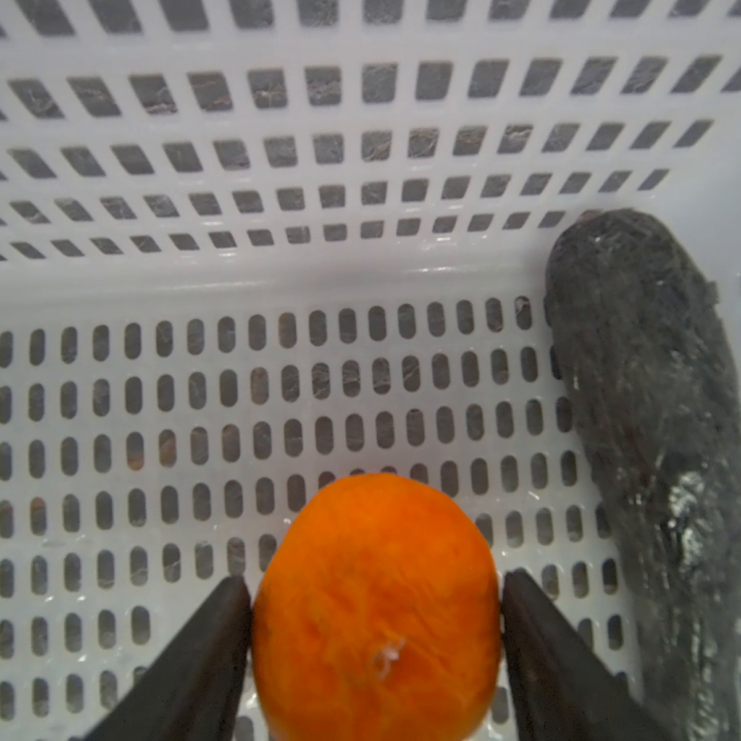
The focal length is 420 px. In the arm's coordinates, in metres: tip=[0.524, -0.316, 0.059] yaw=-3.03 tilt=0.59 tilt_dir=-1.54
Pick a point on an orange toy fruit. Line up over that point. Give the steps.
Orange toy fruit: pixel (378, 600)
Going straight down, the gripper lands at: (363, 606)
Gap right in the picture ≈ 0.002 m
Gap up in the picture ≈ 0.008 m
Picture right, in the arm's axes = (cos(yaw), sin(yaw)) = (cos(-3.03), sin(-3.03)) = (-0.994, -0.111)
Picture up, in the arm's axes = (-sin(yaw), cos(yaw)) = (0.111, -0.994)
Move = gap right × picture right + gap up × picture up = 0.002 × (-0.994, -0.111) + 0.008 × (0.111, -0.994) = (-0.001, -0.008) m
New position = tip + move = (0.524, -0.316) + (-0.001, -0.008) = (0.523, -0.324) m
Length of the move = √((-0.001)² + (-0.008)²) = 0.008 m
Lined up before the move (within 0.02 m)? 0.008 < 0.02, so yes
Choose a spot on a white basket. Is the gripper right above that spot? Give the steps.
White basket: pixel (160, 245)
Going straight down, the gripper lands at: (363, 606)
Gap right in the picture ≈ -0.054 m
Gap up in the picture ≈ 0.083 m
Picture right, in the arm's axes = (cos(yaw), sin(yaw)) = (cos(-3.03), sin(-3.03)) = (-0.994, -0.111)
Picture up, in the arm's axes = (-sin(yaw), cos(yaw)) = (0.111, -0.994)
Move = gap right × picture right + gap up × picture up = -0.054 × (-0.994, -0.111) + 0.083 × (0.111, -0.994) = (0.063, -0.077) m
New position = tip + move = (0.524, -0.316) + (0.063, -0.077) = (0.587, -0.393) m
Length of the move = √(0.063² + (-0.077)²) = 0.099 m
Lined up (within 0.02 m)? 0.099 ≥ 0.02, so no
